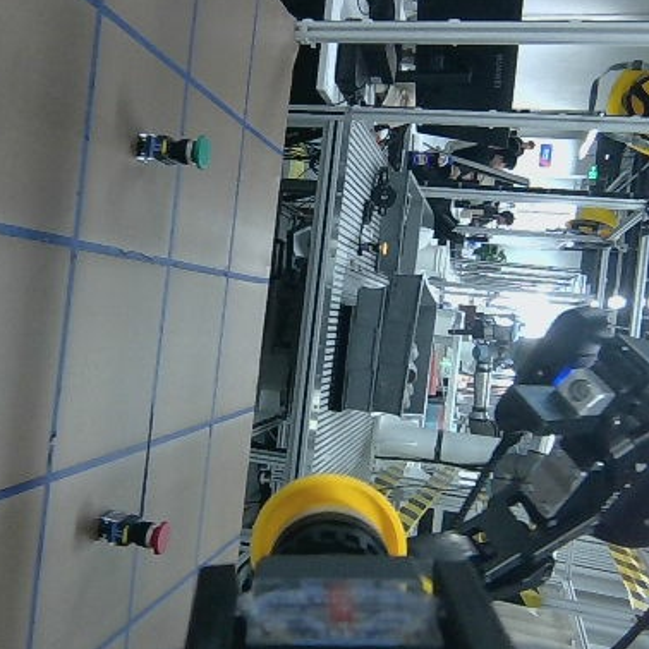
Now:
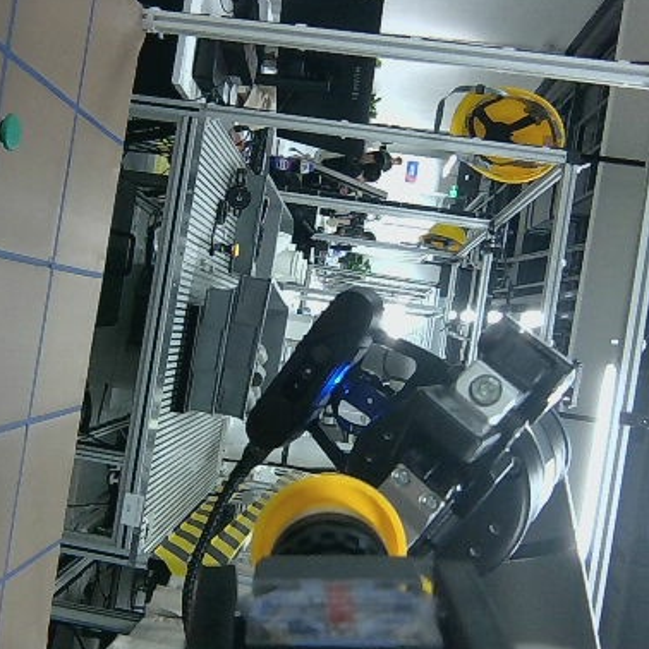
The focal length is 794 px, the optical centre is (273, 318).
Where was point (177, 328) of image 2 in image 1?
[332, 329]
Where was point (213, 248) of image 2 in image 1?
[361, 247]
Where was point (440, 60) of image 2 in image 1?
[600, 43]
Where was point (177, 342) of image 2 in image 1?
[332, 342]
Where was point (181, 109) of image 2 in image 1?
[327, 114]
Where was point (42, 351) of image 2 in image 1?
[221, 355]
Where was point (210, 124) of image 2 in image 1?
[354, 126]
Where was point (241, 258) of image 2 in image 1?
[388, 256]
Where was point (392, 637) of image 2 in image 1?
moved
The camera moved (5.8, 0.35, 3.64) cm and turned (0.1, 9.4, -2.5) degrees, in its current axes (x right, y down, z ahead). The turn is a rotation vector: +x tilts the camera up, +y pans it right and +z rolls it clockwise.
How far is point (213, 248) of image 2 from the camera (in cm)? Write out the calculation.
In image 1: (361, 247)
Lens distortion: small
Corrected for the turn = (361, 247) rotated by (-0.1, -9.4, 2.5) degrees = (233, 250)
Parallax in x = 233 − 213 = 20 px
Pixels from centre = 233 − 273 = -40 px
Depth = (focal length × move right − pixels from centre × move ahead) / parallax = (794 × 5.8 − (-40) × 3.64) / 20 = (4605.2 − (-145.6)) / 20 = 4750.8 / 20 = 237.5 cm
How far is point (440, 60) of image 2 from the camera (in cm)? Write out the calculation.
In image 1: (600, 43)
Lens distortion: small
Corrected for the turn = (600, 43) rotated by (-0.1, -9.4, 2.5) degrees = (467, 70)
Parallax in x = 467 − 440 = 27 px
Pixels from centre = 467 − 273 = 194 px
Depth = (focal length × move right − pixels from centre × move ahead) / parallax = (794 × 5.8 − 194 × 3.64) / 27 = (4605.2 − 706.16) / 27 = 3899.04 / 27 = 144.4 cm
